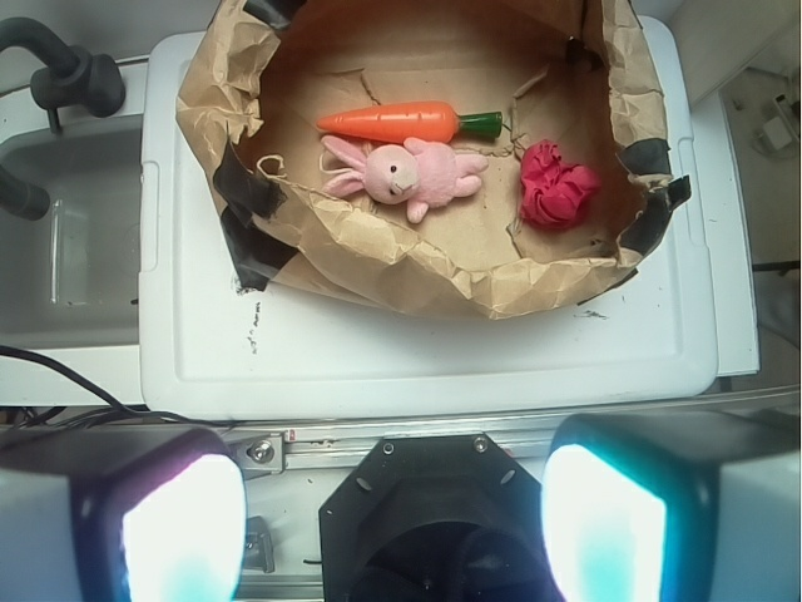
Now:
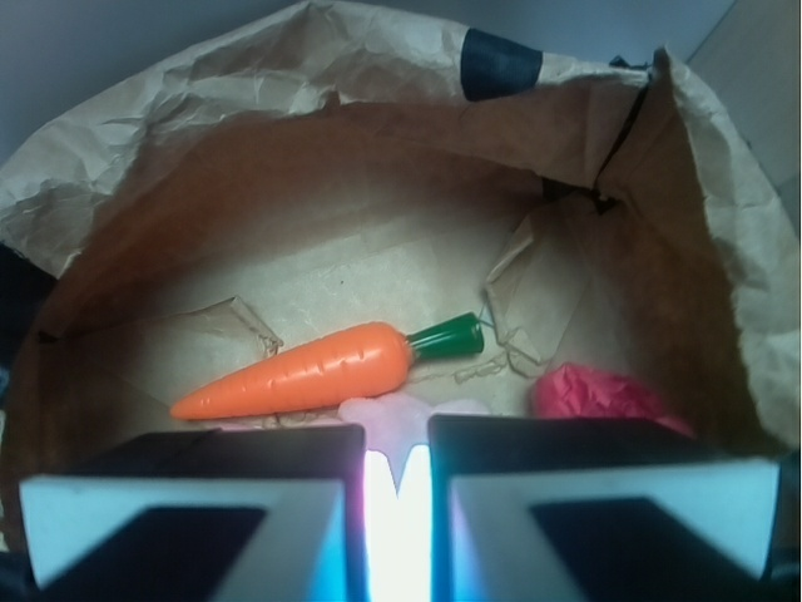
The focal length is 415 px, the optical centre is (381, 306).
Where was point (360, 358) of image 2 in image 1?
[429, 116]
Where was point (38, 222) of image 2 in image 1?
out of view
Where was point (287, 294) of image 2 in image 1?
[392, 80]
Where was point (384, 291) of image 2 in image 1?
[450, 92]
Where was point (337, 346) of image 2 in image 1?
[418, 107]
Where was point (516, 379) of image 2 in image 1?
[516, 163]
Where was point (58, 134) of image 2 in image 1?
out of view
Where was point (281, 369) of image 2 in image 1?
[384, 112]
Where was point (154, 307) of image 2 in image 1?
[312, 68]
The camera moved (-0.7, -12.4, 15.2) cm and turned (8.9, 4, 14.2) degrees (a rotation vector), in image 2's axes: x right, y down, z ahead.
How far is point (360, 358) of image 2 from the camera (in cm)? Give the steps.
Same point in image 1: (429, 116)
Lens distortion: small
Without the rotation = (429, 116) rotated by (-8.9, -4, -14.2) degrees = (361, 187)
Shift in y = 187 - 358 = -171 px
Pixels from centre = 187 - 306 = -119 px
Depth = (focal length * move down - pixels from centre * move ahead) / shift = (415 * (-12.4) - (-119) * 15.2) / (-171) = (-5146 - (-1808.8)) / (-171) = -3337.2 / (-171) = 19.5 cm
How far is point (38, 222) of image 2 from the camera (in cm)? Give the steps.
Same point in image 1: out of view, so can't triangulate
Estimated depth ~ 11.4 cm
